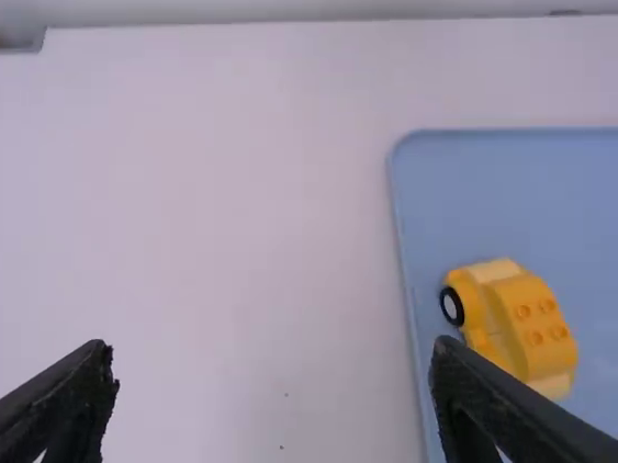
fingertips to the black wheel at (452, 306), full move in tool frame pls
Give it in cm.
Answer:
Right by 13.0 cm / down by 12.7 cm / forward by 17.4 cm.
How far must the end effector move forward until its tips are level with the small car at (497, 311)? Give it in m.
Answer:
0.147 m.
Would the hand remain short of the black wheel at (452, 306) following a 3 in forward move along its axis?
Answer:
Yes.
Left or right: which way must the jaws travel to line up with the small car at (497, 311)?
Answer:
Right.
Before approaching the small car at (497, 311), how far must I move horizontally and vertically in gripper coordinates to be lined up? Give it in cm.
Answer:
Right by 14.6 cm / down by 10.8 cm.
